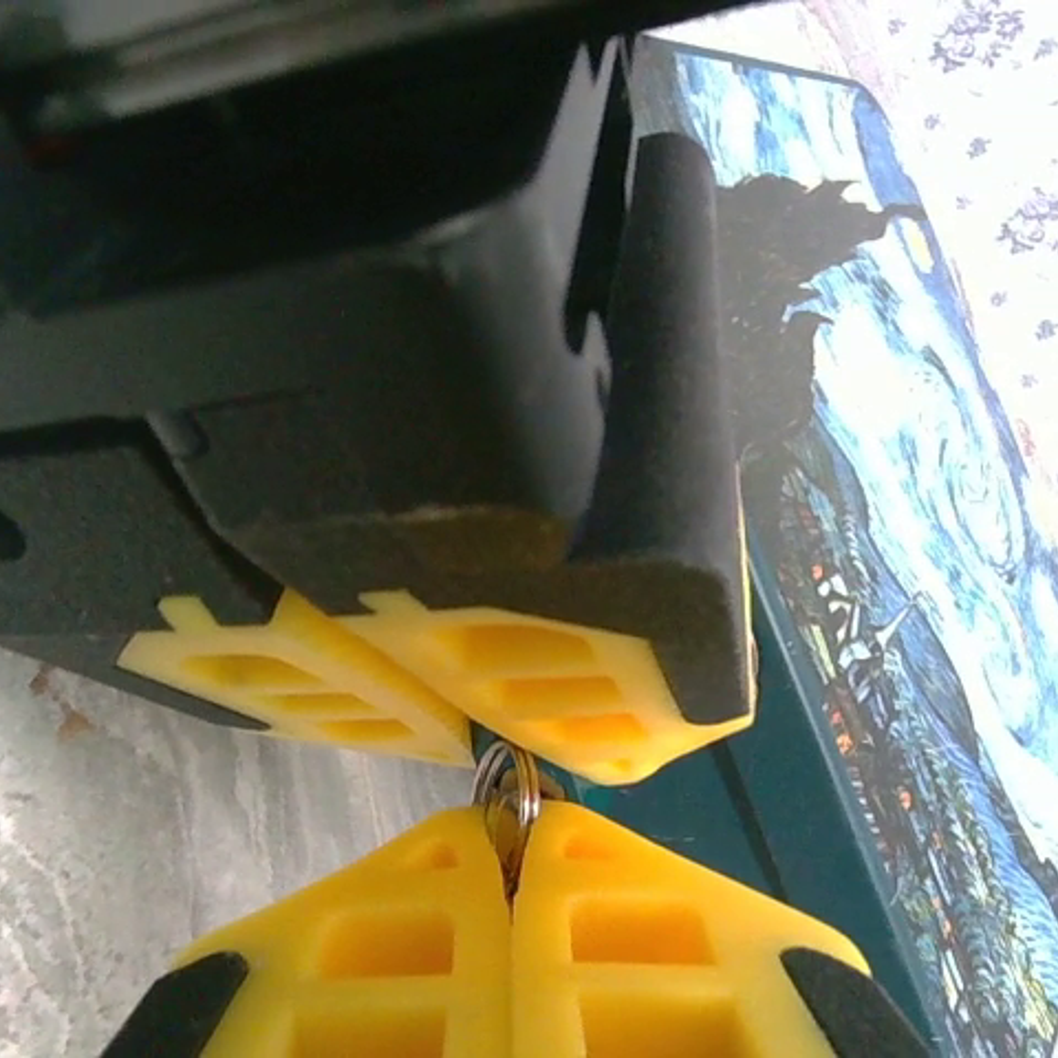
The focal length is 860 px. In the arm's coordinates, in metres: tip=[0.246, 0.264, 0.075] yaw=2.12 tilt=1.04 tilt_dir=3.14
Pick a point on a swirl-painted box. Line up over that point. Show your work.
Swirl-painted box: pixel (940, 574)
Where the gripper would land: (258, 864)
Offset right in the picture ≈ 0.087 m
Offset up in the picture ≈ 0.046 m
Picture right, in the arm's axes = (cos(yaw), sin(yaw)) = (cos(2.12), sin(2.12)) = (-0.522, 0.853)
Picture up, in the arm's axes = (-sin(yaw), cos(yaw)) = (-0.853, -0.522)
Move = offset right · picture right + offset up · picture up = 0.087 · (-0.522, 0.853) + 0.046 · (-0.853, -0.522) = (-0.085, 0.050) m
Target = tip + move = (0.246, 0.264) + (-0.085, 0.050) = (0.161, 0.314) m
Length of the move = √((-0.085)² + 0.050²) = 0.099 m
Lined up already (within 0.02 m)? 0.099 ≥ 0.02, so no
